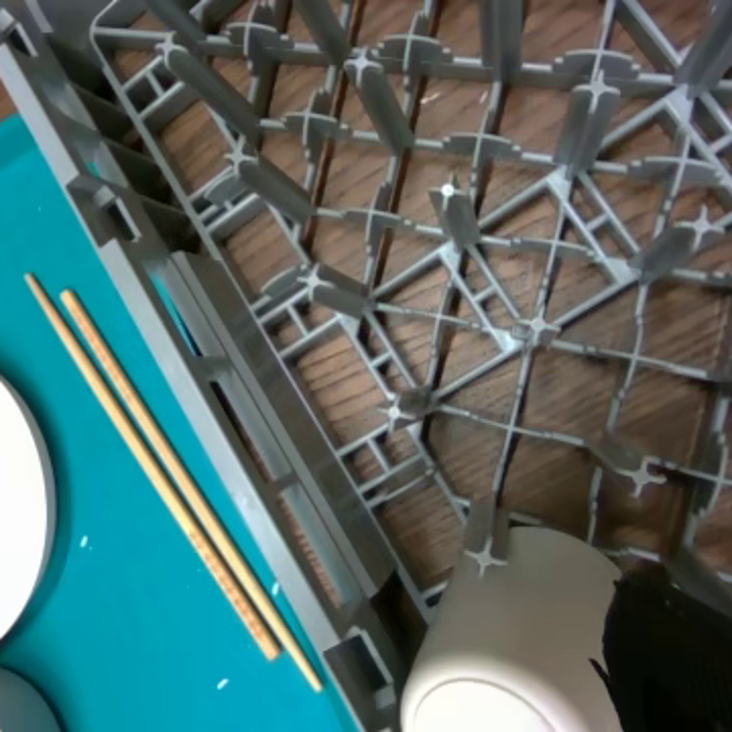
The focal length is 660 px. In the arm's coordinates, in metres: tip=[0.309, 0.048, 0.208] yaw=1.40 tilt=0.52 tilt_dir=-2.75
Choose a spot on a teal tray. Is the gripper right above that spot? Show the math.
Teal tray: pixel (129, 641)
Where the gripper would land: (426, 446)
Error right in the picture ≈ -0.155 m
Error up in the picture ≈ -0.112 m
Picture right, in the arm's axes = (cos(yaw), sin(yaw)) = (cos(1.40), sin(1.40)) = (0.170, 0.985)
Picture up, in the arm's axes = (-sin(yaw), cos(yaw)) = (-0.985, 0.170)
Move = error right × picture right + error up × picture up = -0.155 × (0.170, 0.985) + (-0.112) × (-0.985, 0.170) = (0.084, -0.172) m
Target = tip + move = (0.309, 0.048) + (0.084, -0.172) = (0.393, -0.124) m
Length of the move = √(0.084² + (-0.172)²) = 0.191 m
Lined up (within 0.02 m)? 0.191 ≥ 0.02, so no
